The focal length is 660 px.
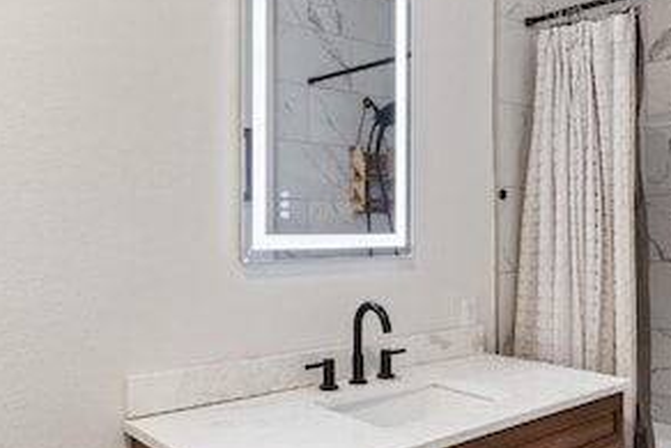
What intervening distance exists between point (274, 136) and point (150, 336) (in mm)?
575

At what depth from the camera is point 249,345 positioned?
1649mm

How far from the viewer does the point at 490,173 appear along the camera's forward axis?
2.23 metres

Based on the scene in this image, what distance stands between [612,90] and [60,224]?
5.28 ft

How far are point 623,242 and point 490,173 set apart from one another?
19.1 inches

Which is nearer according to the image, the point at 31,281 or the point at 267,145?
the point at 31,281

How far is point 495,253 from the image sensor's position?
2.24 m

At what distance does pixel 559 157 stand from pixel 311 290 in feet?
3.19

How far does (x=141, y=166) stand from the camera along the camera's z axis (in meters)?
1.48

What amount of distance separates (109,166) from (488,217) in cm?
128

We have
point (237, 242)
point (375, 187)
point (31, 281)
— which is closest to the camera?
point (31, 281)

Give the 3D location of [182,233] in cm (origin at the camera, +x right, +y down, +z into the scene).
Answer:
(-35, 2, 154)

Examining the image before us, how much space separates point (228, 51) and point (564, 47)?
1160 mm

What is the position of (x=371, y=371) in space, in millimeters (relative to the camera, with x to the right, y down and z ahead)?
(104, 421, 1881)

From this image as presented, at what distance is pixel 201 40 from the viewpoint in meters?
1.57

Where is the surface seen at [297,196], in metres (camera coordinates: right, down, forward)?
(-0.10, -0.07, 1.74)

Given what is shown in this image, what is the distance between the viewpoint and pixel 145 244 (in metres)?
1.49

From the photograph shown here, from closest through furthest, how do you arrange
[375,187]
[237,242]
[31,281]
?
1. [31,281]
2. [237,242]
3. [375,187]

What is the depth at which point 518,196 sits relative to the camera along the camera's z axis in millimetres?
2308

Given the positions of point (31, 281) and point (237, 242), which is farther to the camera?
point (237, 242)

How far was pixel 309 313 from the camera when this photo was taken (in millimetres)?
1768

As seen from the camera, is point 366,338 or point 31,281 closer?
point 31,281

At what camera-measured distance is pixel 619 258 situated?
2.00 m
